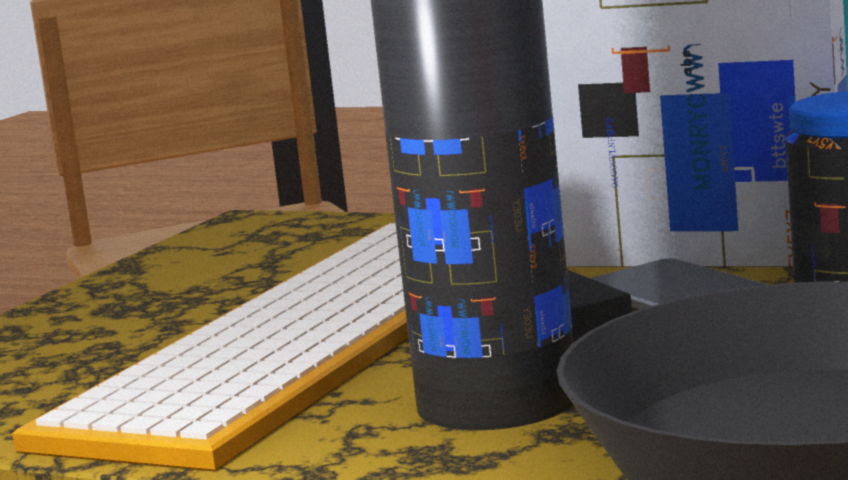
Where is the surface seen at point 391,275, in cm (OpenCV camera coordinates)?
(-2.1, 2.3, 119.3)

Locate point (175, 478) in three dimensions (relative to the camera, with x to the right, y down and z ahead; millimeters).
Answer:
(-127, 122, 920)

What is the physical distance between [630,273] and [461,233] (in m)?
0.280

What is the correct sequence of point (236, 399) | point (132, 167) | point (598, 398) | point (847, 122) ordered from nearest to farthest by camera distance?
point (598, 398) → point (236, 399) → point (847, 122) → point (132, 167)

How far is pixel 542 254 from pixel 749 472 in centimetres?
19.6

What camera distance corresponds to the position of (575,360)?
0.906 m

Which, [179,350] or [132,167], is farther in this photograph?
[132,167]

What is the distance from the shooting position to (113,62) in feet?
9.218

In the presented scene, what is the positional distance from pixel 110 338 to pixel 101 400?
17.7 cm

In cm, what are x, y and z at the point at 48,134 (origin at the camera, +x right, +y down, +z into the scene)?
(-138.6, -38.9, 666.5)

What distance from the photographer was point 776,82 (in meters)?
1.144

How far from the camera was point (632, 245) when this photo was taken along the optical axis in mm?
1208

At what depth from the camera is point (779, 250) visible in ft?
3.846

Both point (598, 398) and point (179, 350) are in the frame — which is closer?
point (598, 398)

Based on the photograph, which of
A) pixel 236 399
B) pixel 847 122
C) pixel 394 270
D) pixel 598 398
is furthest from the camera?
pixel 394 270

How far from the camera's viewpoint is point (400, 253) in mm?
951

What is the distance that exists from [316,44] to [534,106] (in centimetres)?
300.4

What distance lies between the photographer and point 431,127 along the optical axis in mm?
905

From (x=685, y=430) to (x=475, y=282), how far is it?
0.129 meters

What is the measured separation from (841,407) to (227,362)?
1.161 feet

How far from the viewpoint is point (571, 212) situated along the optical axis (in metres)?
1.218

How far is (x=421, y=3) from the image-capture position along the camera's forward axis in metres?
0.889
